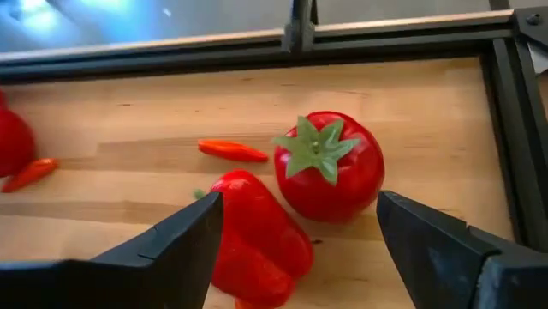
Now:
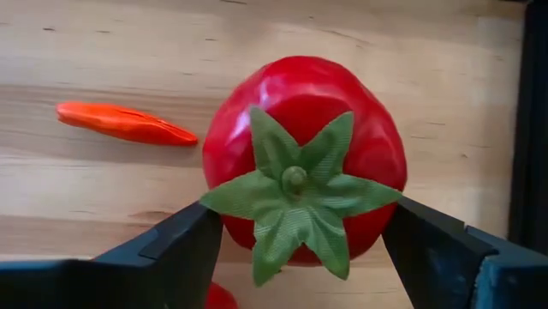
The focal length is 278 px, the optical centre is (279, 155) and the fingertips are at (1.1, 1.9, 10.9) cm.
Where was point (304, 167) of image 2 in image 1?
[319, 141]
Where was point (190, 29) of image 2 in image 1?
[265, 101]
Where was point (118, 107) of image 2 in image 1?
[227, 141]
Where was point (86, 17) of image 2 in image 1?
[214, 103]
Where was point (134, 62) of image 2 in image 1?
[236, 120]
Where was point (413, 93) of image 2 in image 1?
[404, 119]
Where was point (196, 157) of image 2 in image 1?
[268, 168]
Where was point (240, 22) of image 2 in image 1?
[291, 94]
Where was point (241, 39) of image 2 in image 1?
[293, 102]
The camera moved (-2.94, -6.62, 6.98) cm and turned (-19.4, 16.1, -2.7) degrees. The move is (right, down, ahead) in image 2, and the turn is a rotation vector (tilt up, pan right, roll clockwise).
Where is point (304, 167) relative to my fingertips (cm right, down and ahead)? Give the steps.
Same point in image 1: (319, 141)
Lens distortion: small
With the camera's turn undone = (319, 141) rotated by (19.4, -16.1, 2.7) degrees = (243, 41)
Parallax in y = 41 − 167 = -126 px
Pixels from centre = 41 − 155 = -114 px
Depth = (focal length × move down − pixels from centre × move ahead) ÷ parallax = (278 × (-6.62) − (-114) × 6.98) ÷ (-126) = (-1840.36 − (-795.72)) ÷ (-126) = -1044.64 ÷ (-126) = 8.3 cm
Right of the camera = (x − centre x) × depth ÷ focal length = (304 − 279) × 8.3 ÷ 278 = 0.7 cm
Down from the camera = (y − centre y) × depth ÷ focal length = (167 − 155) × 8.3 ÷ 278 = 0.4 cm
Offset = (right, down, depth) − fingertips = (0.7, 0.4, 8.3) − (1.1, 1.9, 10.9) = (-0.4, -1.5, -2.6) cm
Between the fingers? no
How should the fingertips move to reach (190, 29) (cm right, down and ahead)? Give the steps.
Same point in image 1: (265, 101)
Lens distortion: small
With the camera's turn undone = (265, 101) rotated by (19.4, -16.1, 2.7) degrees = (180, -19)
Parallax in y = -19 − 29 = -48 px
Pixels from centre = -19 − 155 = -174 px
Depth = (focal length × move down − pixels from centre × move ahead) ÷ parallax = (278 × (-6.62) − (-174) × 6.98) ÷ (-48) = (-1840.36 − (-1214.52)) ÷ (-48) = -625.84 ÷ (-48) = 13.0 cm
Right of the camera = (x − centre x) × depth ÷ focal length = (190 − 279) × 13.0 ÷ 278 = -4.2 cm
Down from the camera = (y − centre y) × depth ÷ focal length = (29 − 155) × 13.0 ÷ 278 = -5.9 cm
Offset = (right, down, depth) − fingertips = (-4.2, -5.9, 13.0) − (1.1, 1.9, 10.9) = (-5.3, -7.8, 2.1) cm
Between the fingers? no
